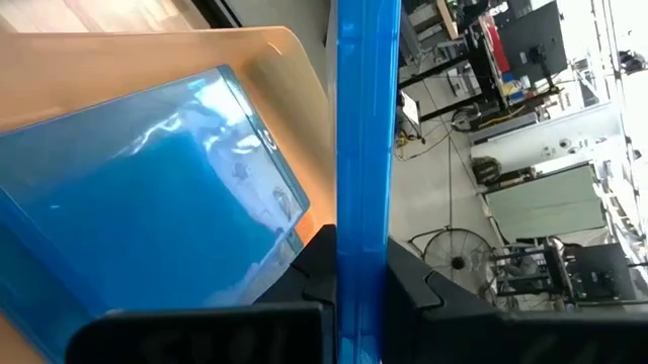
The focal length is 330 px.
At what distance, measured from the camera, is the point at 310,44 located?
2.285 meters

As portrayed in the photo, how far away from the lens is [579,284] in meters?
3.230

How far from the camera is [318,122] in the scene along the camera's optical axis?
292mm

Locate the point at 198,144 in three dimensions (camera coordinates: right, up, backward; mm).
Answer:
(-80, 26, -204)

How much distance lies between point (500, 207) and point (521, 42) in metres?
2.831

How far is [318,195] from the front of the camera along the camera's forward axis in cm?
31.7

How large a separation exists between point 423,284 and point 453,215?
12.995ft

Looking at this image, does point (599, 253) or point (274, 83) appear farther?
point (599, 253)

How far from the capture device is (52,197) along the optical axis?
135mm

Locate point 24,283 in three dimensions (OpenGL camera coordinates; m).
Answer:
(-0.120, -0.039, -0.129)

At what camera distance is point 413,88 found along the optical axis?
12.251 ft

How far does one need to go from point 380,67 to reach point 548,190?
542.9 cm

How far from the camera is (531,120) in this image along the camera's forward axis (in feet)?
15.422

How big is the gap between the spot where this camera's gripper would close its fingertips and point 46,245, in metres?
0.124

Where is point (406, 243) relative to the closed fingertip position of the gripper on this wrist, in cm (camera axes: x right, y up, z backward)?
(61.1, -43.5, -244.9)

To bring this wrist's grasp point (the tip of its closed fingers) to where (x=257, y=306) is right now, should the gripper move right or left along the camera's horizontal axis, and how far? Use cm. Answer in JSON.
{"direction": "left", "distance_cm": 1.8}

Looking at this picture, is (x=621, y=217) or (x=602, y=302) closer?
(x=602, y=302)

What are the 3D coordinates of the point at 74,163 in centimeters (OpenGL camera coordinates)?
(-11.3, 1.0, -14.5)

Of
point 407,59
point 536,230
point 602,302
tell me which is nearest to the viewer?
point 407,59

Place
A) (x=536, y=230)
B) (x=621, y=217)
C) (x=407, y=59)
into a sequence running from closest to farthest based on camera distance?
1. (x=407, y=59)
2. (x=621, y=217)
3. (x=536, y=230)

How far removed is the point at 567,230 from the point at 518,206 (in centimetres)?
65.5

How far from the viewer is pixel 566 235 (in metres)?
4.462

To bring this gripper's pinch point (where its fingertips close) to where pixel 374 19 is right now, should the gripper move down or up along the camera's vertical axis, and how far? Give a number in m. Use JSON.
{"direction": "up", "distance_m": 0.051}

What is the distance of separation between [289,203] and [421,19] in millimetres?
2859

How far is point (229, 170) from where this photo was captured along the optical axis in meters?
0.220

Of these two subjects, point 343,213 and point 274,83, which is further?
point 274,83

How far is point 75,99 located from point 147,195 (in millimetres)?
63
